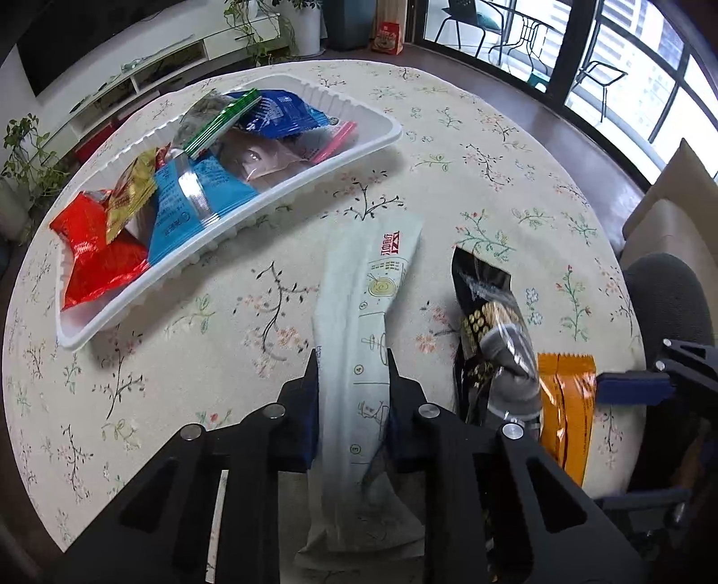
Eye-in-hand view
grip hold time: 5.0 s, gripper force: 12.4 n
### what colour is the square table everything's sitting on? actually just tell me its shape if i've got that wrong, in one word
round

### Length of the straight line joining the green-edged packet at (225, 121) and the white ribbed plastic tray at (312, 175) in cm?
7.5

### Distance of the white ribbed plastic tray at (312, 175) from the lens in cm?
14.5

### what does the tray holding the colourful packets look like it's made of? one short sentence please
it looks like it's made of plastic.

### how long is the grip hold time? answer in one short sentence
the grip hold time is 5.0 s.

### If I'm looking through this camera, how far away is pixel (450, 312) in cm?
13.4

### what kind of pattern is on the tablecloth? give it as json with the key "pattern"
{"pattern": "floral"}

